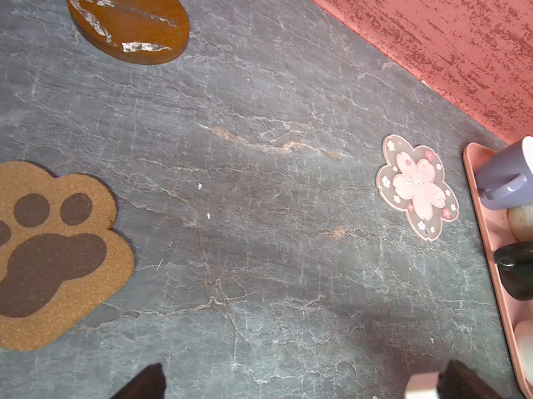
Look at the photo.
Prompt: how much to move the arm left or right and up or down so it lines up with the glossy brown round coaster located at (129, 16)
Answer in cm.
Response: 17.5 to the left; 12.9 up

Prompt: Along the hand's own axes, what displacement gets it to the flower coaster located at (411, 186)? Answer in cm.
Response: 15.9 to the right; 5.8 down; 31.8 forward

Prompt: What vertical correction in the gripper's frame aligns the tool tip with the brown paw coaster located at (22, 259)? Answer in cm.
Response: 2.5 down

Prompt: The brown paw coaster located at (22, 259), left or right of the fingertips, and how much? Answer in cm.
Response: 19.2 to the left

